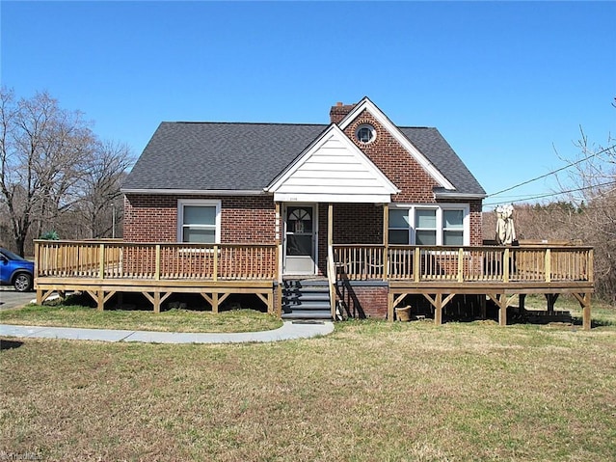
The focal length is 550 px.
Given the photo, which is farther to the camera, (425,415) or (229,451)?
(425,415)

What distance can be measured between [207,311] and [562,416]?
10096 mm

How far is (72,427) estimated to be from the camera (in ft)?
18.2

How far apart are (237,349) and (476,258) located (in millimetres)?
9015

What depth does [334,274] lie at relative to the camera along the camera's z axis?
44.8 ft

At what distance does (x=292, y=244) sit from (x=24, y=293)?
9707mm

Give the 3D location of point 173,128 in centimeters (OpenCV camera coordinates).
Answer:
(-477, -361, 1944)

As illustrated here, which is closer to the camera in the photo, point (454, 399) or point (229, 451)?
point (229, 451)

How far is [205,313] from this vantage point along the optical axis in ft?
46.0

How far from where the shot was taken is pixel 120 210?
5605 centimetres

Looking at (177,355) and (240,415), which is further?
(177,355)

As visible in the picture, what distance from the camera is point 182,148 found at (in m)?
18.1

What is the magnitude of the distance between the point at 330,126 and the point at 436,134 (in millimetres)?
6781

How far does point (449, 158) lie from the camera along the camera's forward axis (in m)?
18.4

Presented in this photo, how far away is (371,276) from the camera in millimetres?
14405

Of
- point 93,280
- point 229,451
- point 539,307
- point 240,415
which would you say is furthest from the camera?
point 539,307

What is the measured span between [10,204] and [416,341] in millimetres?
33901

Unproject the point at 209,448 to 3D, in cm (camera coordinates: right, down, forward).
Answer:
(-92, 204, 516)

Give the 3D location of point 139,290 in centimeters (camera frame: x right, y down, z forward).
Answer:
(-435, 154, 1420)

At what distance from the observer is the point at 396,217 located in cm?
1667

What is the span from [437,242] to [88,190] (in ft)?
140

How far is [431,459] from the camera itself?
503 centimetres

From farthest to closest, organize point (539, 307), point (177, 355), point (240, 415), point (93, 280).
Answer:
point (539, 307)
point (93, 280)
point (177, 355)
point (240, 415)
